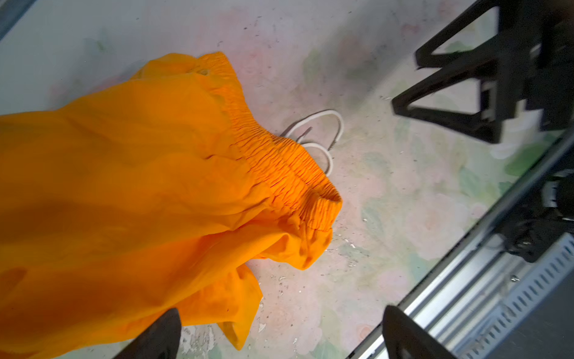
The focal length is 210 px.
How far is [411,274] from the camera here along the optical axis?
0.313 m

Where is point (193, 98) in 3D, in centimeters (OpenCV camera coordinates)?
(-11.4, -9.0, 25.4)

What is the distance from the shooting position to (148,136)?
237 millimetres

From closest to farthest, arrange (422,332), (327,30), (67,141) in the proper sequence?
(422,332) → (67,141) → (327,30)

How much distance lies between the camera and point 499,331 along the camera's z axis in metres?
0.312

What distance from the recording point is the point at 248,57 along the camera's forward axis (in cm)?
32.6

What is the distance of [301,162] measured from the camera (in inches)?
10.84

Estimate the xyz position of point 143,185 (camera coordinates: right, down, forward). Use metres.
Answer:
(-0.160, 0.007, 0.225)

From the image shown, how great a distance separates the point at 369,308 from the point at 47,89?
0.582 m

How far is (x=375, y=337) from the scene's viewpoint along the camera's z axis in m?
0.305

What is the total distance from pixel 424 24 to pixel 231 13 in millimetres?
292

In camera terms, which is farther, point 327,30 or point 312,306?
point 327,30

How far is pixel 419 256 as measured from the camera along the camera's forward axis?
31.5 centimetres

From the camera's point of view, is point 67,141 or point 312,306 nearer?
point 67,141

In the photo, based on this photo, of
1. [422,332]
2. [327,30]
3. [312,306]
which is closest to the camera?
[422,332]

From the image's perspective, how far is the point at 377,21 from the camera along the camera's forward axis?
33.6 centimetres

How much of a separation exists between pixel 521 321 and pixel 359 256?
10.57 inches

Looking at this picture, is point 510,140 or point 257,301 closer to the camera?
point 257,301

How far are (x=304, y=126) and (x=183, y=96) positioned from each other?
0.548 ft

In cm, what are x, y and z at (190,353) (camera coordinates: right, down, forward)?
(-14.8, 25.0, 29.4)

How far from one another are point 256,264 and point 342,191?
167 mm

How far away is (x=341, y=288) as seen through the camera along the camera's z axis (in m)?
0.307

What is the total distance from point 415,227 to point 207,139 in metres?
0.323
